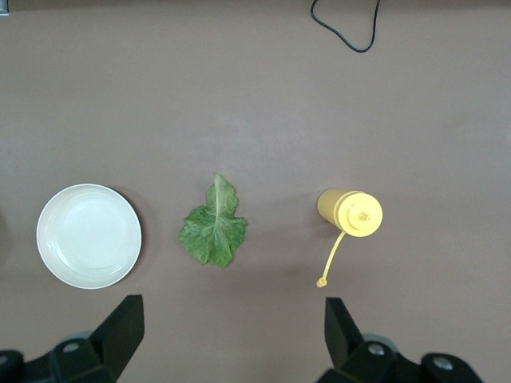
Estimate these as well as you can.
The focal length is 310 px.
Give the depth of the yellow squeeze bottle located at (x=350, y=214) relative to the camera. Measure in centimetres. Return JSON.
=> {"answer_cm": 41.9}
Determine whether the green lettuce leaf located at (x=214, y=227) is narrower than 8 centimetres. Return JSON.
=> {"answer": false}
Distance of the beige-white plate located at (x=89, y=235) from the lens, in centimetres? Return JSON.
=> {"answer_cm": 59.0}
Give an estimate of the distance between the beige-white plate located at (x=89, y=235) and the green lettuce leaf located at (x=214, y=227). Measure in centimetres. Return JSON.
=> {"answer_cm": 24.4}
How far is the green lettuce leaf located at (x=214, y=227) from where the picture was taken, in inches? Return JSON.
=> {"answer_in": 22.9}
